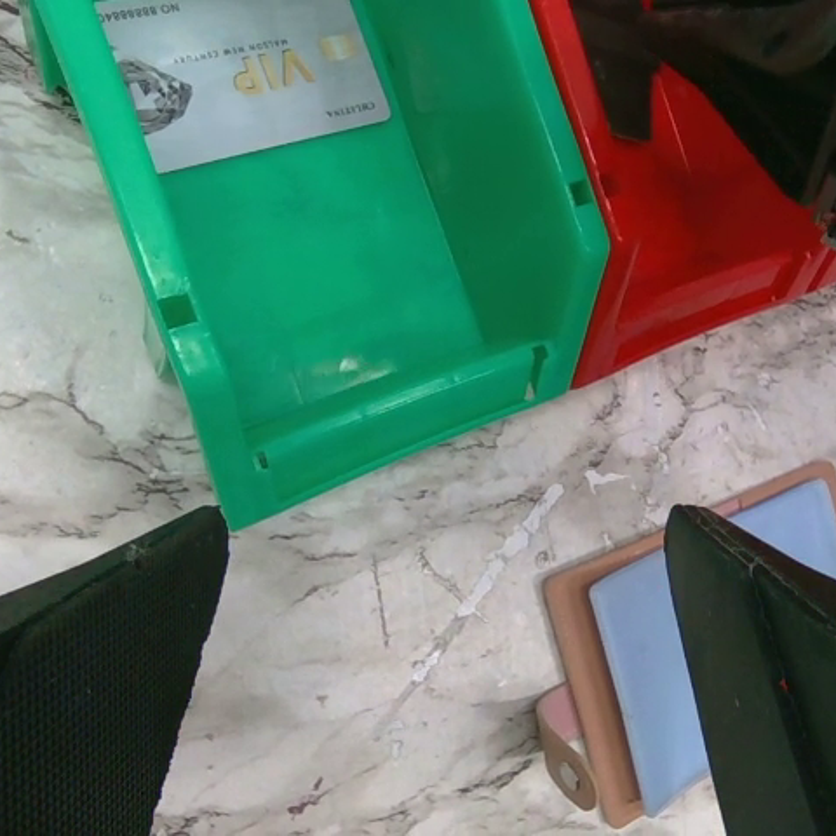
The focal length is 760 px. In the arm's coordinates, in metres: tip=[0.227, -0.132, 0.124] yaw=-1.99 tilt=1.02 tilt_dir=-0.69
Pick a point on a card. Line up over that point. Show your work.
Card: at (246, 70)
Where the gripper would land: (317, 508)
Gap right in the picture ≈ -0.029 m
Gap up in the picture ≈ 0.143 m
Picture right, in the arm's axes = (cos(yaw), sin(yaw)) = (cos(-1.99), sin(-1.99)) = (-0.407, -0.913)
Picture up, in the arm's axes = (-sin(yaw), cos(yaw)) = (0.913, -0.407)
Move = gap right · picture right + gap up · picture up = -0.029 · (-0.407, -0.913) + 0.143 · (0.913, -0.407) = (0.142, -0.032) m
New position = tip + move = (0.227, -0.132) + (0.142, -0.032) = (0.369, -0.164) m
Distance to move = √(0.142² + (-0.032)²) = 0.146 m
Already lined up (within 0.02 m)? 0.146 ≥ 0.02, so no
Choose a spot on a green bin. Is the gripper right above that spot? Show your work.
Green bin: at (370, 260)
Where the gripper would land: (317, 508)
Gap right in the picture ≈ 0.015 m
Gap up in the picture ≈ 0.085 m
Picture right, in the arm's axes = (cos(yaw), sin(yaw)) = (cos(-1.99), sin(-1.99)) = (-0.407, -0.913)
Picture up, in the arm's axes = (-sin(yaw), cos(yaw)) = (0.913, -0.407)
Move = gap right · picture right + gap up · picture up = 0.015 · (-0.407, -0.913) + 0.085 · (0.913, -0.407) = (0.072, -0.048) m
New position = tip + move = (0.227, -0.132) + (0.072, -0.048) = (0.299, -0.180) m
Distance to move = √(0.072² + (-0.048)²) = 0.087 m
Lined up (within 0.02 m)? 0.087 ≥ 0.02, so no
